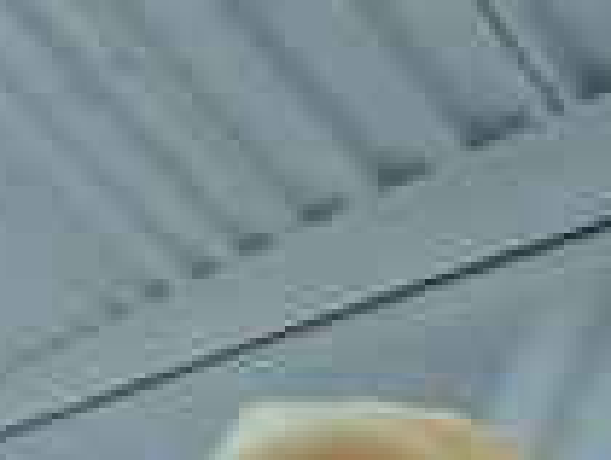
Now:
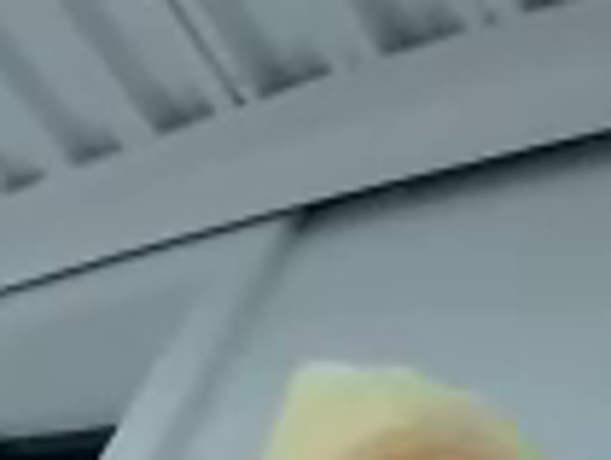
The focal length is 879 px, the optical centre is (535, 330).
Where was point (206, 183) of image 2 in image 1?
[531, 195]
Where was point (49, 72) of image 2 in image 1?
[351, 95]
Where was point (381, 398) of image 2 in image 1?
moved
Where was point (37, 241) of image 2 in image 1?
[350, 268]
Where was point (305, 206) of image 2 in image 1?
out of view
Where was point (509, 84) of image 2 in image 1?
out of view
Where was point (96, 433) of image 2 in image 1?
out of view
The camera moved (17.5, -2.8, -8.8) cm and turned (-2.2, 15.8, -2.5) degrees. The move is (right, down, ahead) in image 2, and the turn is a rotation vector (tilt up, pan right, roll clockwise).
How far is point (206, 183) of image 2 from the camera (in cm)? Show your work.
In image 1: (531, 195)
Lens distortion: too large to triangulate
Estimated depth ≈ 132.9 cm
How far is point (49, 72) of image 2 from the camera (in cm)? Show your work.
In image 1: (351, 95)
Lens distortion: too large to triangulate
Estimated depth ≈ 145.6 cm
